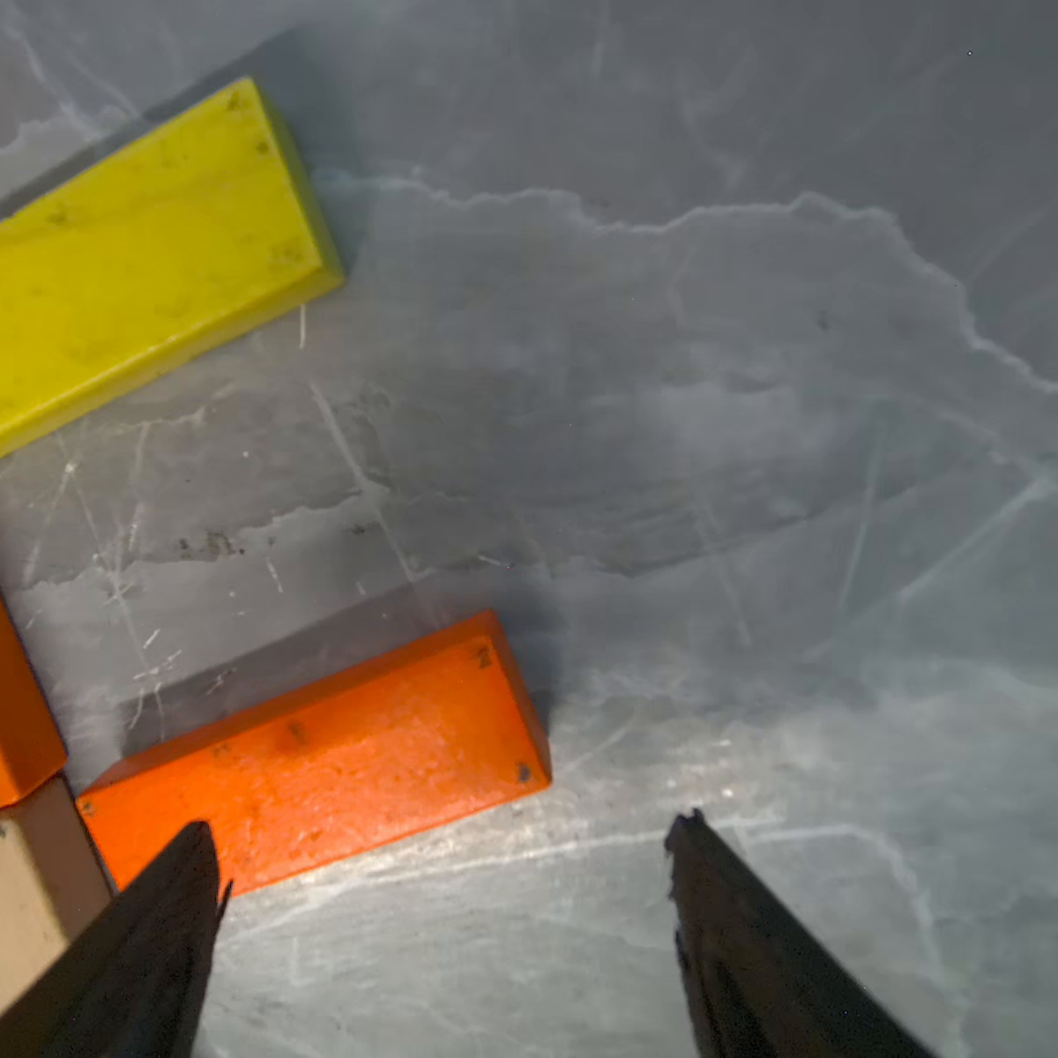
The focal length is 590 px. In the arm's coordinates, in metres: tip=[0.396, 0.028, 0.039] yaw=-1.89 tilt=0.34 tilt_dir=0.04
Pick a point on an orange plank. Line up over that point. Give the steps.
Orange plank: pixel (332, 742)
Going straight down, the gripper lands at: (459, 804)
Gap right in the picture: about -0.024 m
Gap up in the picture: about 0.010 m
Picture right, in the arm's axes = (cos(yaw), sin(yaw)) = (cos(-1.89), sin(-1.89)) = (-0.314, -0.949)
Picture up, in the arm's axes = (-sin(yaw), cos(yaw)) = (0.949, -0.314)
Move = gap right * picture right + gap up * picture up = -0.024 * (-0.314, -0.949) + 0.010 * (0.949, -0.314) = (0.017, 0.020) m
Goal = tip + move = (0.396, 0.028) + (0.017, 0.020) = (0.413, 0.048) m
Distance to move = sqrt(0.017^2 + 0.020^2) = 0.026 m
Already lined up (within 0.02 m)? 0.026 >= 0.02, so no
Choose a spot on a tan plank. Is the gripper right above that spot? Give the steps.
Tan plank: pixel (3, 889)
Going straight down, the gripper lands at: (459, 804)
Gap right in the picture: about -0.095 m
Gap up in the picture: about -0.026 m
Picture right, in the arm's axes = (cos(yaw), sin(yaw)) = (cos(-1.89), sin(-1.89)) = (-0.314, -0.949)
Picture up, in the arm's axes = (-sin(yaw), cos(yaw)) = (0.949, -0.314)
Move = gap right * picture right + gap up * picture up = -0.095 * (-0.314, -0.949) + (-0.026) * (0.949, -0.314) = (0.005, 0.098) m
Goal = tip + move = (0.396, 0.028) + (0.005, 0.098) = (0.401, 0.126) m
Distance to move = sqrt(0.005^2 + 0.098^2) = 0.098 m
Lined up (within 0.02 m)? 0.098 >= 0.02, so no
